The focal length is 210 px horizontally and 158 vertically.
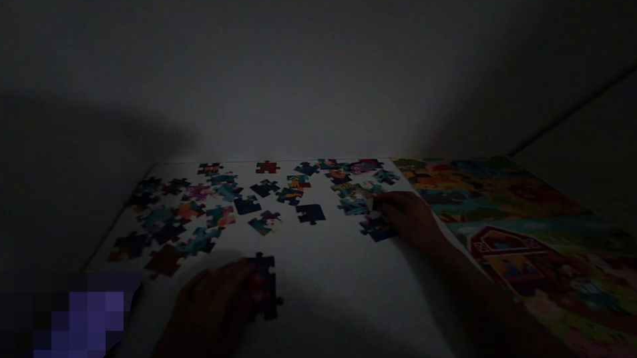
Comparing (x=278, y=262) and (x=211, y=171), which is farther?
(x=211, y=171)

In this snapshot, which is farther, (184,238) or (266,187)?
(266,187)

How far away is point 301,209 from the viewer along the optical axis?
15.50 inches

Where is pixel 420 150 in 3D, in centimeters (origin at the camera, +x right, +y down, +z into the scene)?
(25.8, -10.0, 57.8)

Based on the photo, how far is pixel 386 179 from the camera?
49.6 cm

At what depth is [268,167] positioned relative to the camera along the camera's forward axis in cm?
47.1

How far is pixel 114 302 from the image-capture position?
254 millimetres

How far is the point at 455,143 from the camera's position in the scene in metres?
0.592

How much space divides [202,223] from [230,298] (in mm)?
153

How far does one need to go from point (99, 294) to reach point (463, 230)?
56.9 cm

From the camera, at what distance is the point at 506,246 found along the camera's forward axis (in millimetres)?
406

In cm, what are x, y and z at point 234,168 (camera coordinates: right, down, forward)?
(-19.5, -3.2, 45.7)

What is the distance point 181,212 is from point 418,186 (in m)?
0.483

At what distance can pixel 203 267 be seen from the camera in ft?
0.936

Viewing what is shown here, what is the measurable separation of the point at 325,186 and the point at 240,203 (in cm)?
18.0

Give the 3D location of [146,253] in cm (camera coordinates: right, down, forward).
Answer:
(-26.2, 15.1, 29.1)

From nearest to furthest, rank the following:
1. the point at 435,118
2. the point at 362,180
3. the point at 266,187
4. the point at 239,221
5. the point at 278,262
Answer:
the point at 278,262
the point at 239,221
the point at 266,187
the point at 362,180
the point at 435,118

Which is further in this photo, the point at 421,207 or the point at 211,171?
the point at 211,171

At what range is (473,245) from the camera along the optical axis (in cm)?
39.4

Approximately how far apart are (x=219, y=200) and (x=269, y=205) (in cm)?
9.9

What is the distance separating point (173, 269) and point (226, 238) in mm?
86

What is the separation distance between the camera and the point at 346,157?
0.532m

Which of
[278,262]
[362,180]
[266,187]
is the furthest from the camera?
[362,180]
